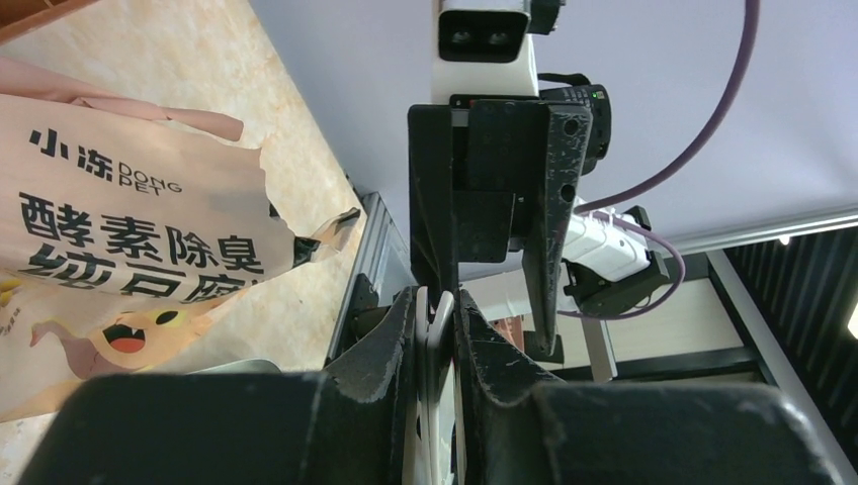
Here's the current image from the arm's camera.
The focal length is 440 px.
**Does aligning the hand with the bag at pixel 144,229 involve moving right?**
No

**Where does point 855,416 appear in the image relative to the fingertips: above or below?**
Below

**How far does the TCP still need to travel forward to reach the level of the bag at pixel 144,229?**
Approximately 4.4 cm

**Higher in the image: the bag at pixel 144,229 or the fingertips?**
The bag at pixel 144,229

